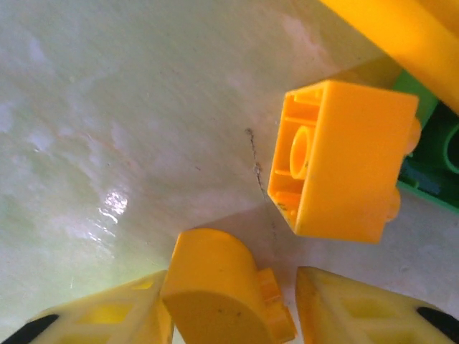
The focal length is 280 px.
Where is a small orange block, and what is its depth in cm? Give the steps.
Position in the image: (346, 136)
Edge pixels: (329, 238), (358, 85)
Span in the image = √((358 − 329)² + (238 − 85)²) = 156 px
Physical span ≈ 3.1 cm
Distance from the camera = focal length × physical span / span in the image = 280 × 3.1 / 156 = 5.6 cm
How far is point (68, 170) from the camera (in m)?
0.084
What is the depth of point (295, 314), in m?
0.100
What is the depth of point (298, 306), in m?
0.083
